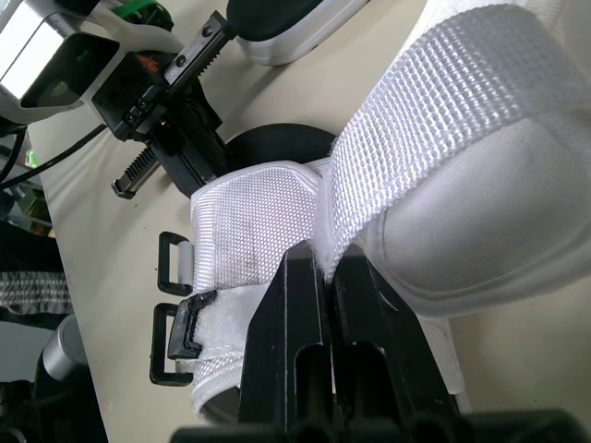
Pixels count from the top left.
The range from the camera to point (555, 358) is 5.1 inches.
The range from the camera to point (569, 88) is 2.4 inches.
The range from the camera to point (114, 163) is 12.0 inches.
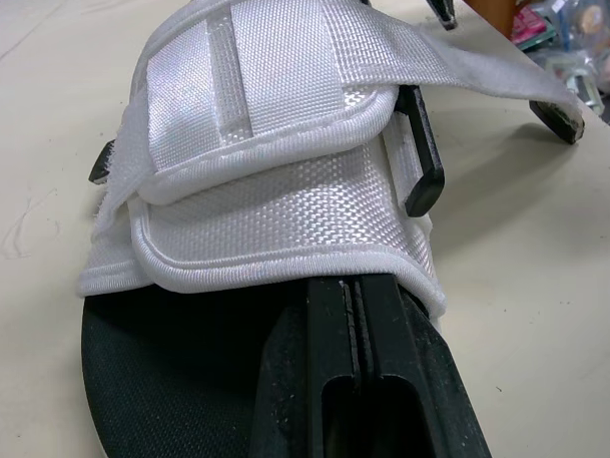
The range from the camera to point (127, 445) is 3.7 inches.
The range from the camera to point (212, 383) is 3.9 inches.
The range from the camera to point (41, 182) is 6.7 inches.
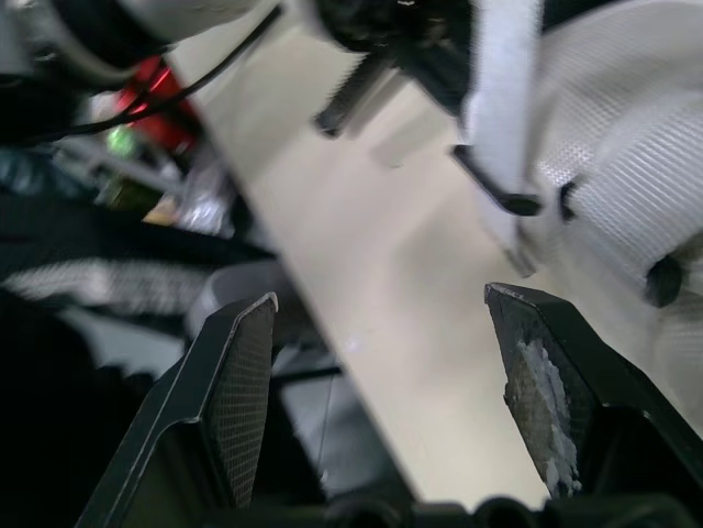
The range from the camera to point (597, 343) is 2.7 inches.
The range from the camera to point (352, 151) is 8.9 inches.
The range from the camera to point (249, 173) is 10.4 inches.
